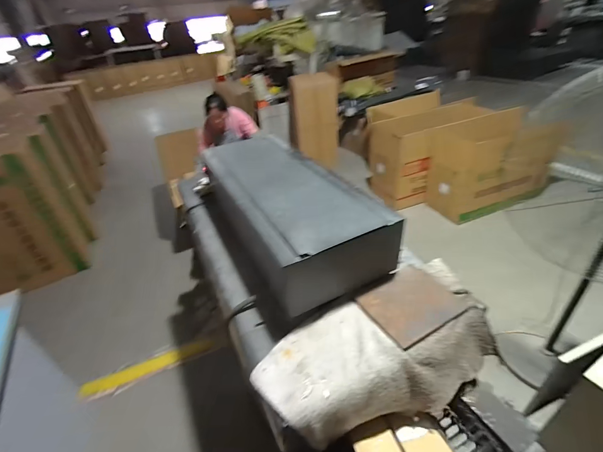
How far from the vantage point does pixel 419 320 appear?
682mm

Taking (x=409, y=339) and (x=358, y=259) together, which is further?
(x=358, y=259)

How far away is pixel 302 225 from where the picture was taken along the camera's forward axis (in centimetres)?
74.1

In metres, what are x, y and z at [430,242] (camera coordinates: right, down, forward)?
(1.056, 0.137, 2.513)

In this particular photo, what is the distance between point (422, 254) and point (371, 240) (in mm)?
1911

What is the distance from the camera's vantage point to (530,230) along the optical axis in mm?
1644

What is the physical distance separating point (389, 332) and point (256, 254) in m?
0.424

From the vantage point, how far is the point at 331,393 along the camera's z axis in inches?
22.70

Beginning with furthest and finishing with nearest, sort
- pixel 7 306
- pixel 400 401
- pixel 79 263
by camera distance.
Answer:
pixel 79 263 → pixel 7 306 → pixel 400 401

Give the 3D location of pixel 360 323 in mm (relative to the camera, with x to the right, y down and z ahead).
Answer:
(134, 223, 702)

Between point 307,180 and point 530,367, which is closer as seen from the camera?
point 307,180

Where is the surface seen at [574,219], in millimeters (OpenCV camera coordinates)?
(1259, -31, 1421)

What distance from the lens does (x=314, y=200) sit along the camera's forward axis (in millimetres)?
855

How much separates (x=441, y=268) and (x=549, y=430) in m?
0.755

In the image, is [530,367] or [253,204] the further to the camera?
[530,367]

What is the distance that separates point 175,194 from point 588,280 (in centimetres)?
229.9

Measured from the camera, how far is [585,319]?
4.398 ft

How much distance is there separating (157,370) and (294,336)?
138.6 centimetres

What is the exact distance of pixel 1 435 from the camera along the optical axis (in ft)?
4.306

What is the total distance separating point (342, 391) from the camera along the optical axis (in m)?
0.580

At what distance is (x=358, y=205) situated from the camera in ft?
2.507

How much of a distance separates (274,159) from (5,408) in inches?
58.42

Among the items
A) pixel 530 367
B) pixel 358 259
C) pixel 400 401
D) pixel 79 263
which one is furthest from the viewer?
pixel 79 263
